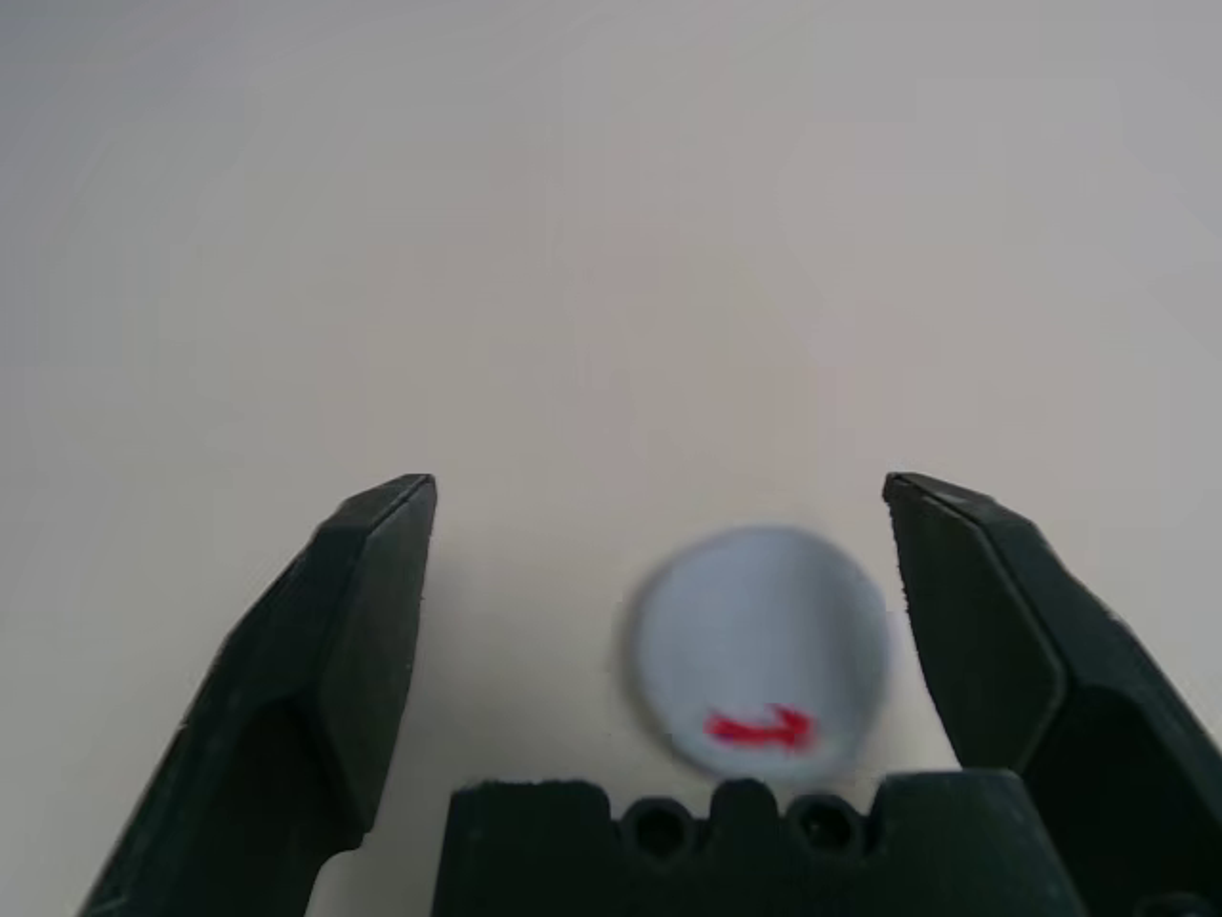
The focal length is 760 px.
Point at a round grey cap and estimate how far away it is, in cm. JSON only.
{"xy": [762, 650], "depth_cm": 14.0}
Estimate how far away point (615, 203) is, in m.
0.229
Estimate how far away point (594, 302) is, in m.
0.207
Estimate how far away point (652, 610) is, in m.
0.151
